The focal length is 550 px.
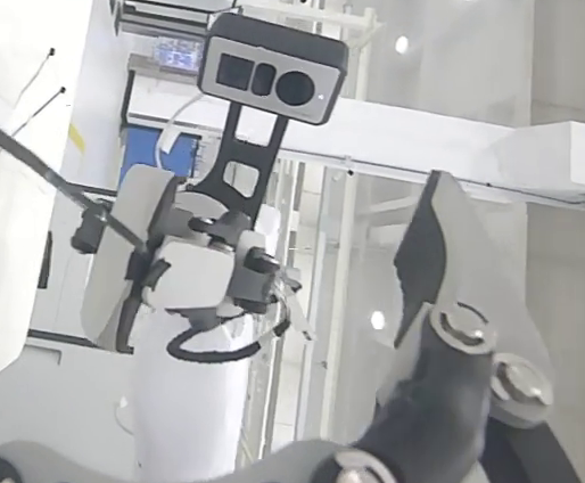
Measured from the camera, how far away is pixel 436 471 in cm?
8.0

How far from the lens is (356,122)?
4117mm

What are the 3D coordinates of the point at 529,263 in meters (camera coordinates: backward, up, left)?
(-4.422, -0.104, -1.684)

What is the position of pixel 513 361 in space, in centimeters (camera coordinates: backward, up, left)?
(-9.9, -1.8, -3.4)

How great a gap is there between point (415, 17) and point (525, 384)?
547.0 cm

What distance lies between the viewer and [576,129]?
3.782m

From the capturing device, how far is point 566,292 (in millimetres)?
4265

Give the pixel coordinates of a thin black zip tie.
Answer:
(42, 108)

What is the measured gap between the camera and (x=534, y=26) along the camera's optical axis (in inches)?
162.65

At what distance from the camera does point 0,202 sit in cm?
43.1

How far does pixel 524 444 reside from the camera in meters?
0.095

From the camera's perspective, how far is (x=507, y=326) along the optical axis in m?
0.104

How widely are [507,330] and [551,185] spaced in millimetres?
4298

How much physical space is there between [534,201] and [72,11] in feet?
14.374
